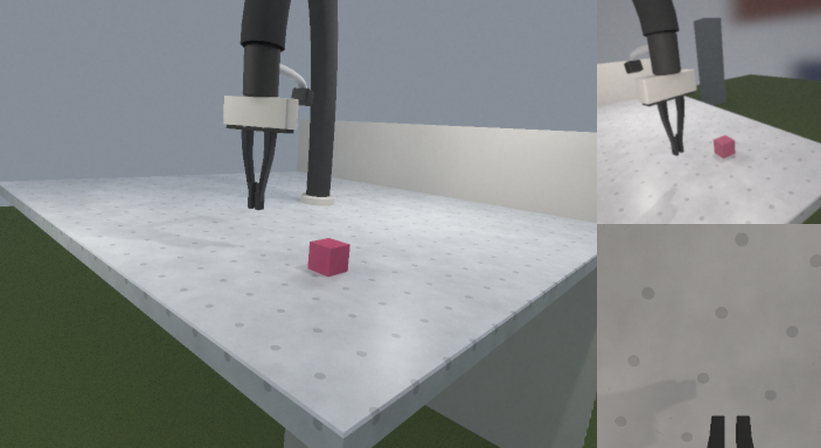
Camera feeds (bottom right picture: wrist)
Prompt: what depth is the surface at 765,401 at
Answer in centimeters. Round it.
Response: About 25 centimeters from the camera.

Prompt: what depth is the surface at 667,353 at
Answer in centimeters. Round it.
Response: About 25 centimeters from the camera.

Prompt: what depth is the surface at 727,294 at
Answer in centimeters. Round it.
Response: About 23 centimeters from the camera.

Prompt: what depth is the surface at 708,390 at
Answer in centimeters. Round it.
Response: About 25 centimeters from the camera.

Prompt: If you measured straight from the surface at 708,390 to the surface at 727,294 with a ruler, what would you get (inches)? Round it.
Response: Close to 3 inches.

